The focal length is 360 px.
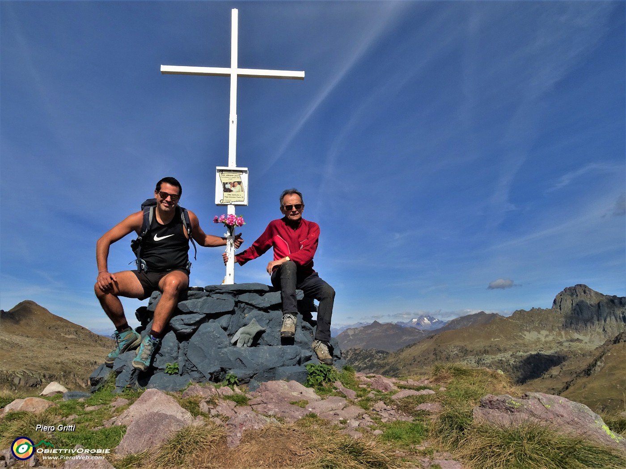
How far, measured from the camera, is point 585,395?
1420 inches

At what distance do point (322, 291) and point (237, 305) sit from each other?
1.83 metres

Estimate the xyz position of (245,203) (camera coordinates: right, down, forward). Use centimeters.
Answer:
(-155, -72, 833)

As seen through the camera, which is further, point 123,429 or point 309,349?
point 309,349

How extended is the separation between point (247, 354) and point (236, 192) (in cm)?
381

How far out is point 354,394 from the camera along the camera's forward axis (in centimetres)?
609

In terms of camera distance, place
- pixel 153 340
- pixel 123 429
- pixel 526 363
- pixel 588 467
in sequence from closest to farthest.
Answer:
pixel 588 467
pixel 123 429
pixel 153 340
pixel 526 363

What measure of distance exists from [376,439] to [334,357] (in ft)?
12.0

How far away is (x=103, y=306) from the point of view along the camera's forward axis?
6016mm

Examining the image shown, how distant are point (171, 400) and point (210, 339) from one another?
208 cm

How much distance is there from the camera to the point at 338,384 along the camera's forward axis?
6383mm

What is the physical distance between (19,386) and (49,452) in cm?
1754

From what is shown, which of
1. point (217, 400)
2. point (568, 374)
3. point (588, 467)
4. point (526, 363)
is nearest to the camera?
point (588, 467)

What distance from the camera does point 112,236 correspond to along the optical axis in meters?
6.08

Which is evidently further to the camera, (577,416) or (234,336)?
(234,336)

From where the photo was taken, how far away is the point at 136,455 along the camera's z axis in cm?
343

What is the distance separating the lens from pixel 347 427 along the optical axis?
14.7 ft

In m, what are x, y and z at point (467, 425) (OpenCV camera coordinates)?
(1.77, 2.18, 4.12)

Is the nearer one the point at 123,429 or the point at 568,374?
the point at 123,429

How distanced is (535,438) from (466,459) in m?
0.71

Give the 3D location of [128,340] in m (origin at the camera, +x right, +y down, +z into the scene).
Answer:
(-3.29, 1.88, 6.42)

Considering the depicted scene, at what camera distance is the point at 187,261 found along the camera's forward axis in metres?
6.69

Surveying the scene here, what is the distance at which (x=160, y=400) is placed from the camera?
15.0 feet
